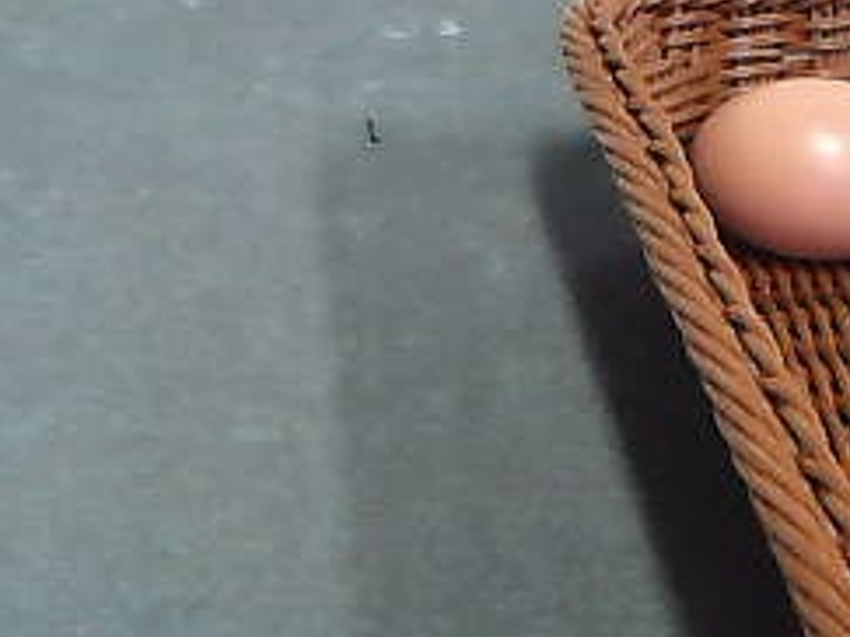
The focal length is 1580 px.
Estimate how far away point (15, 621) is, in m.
0.301
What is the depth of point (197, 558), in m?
0.318
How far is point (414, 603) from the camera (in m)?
0.308
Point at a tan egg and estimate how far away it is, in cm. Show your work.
Location: (813, 169)
Edge pixels: (818, 78), (818, 257)
Size in pixels = 257 - 78 = 179 px
Actual size ~ 4.4 cm
Distance from the camera = focal length * actual size / size in pixels = 1580 * 4.4 / 179 = 38.8 cm
